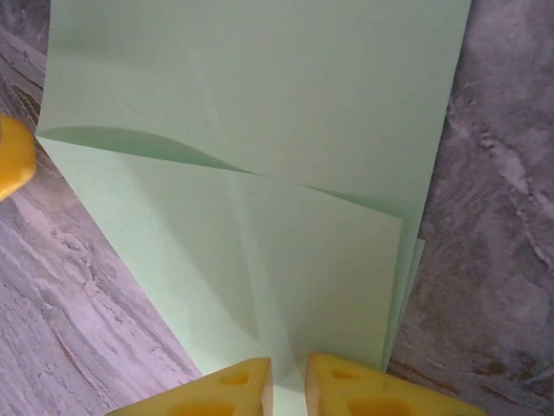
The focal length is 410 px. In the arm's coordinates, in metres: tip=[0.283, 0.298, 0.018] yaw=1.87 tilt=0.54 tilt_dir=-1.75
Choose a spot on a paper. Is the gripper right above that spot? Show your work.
Paper: pixel (258, 266)
Where the gripper would land: (296, 371)
Error right in the image ≈ -0.008 m
Error up in the image ≈ 0.024 m
Image right, in the arm's axes = (cos(yaw), sin(yaw)) = (cos(1.87), sin(1.87)) = (-0.295, 0.956)
Image up, in the arm's axes = (-sin(yaw), cos(yaw)) = (-0.956, -0.295)
Move = error right × image right + error up × image up = -0.008 × (-0.295, 0.956) + 0.024 × (-0.956, -0.295) = (-0.021, -0.015) m
Target = tip + move = (0.283, 0.298) + (-0.021, -0.015) = (0.262, 0.283) m
Length of the move = √((-0.021)² + (-0.015)²) = 0.026 m
Lined up (within 0.02 m)? 0.026 ≥ 0.02, so no
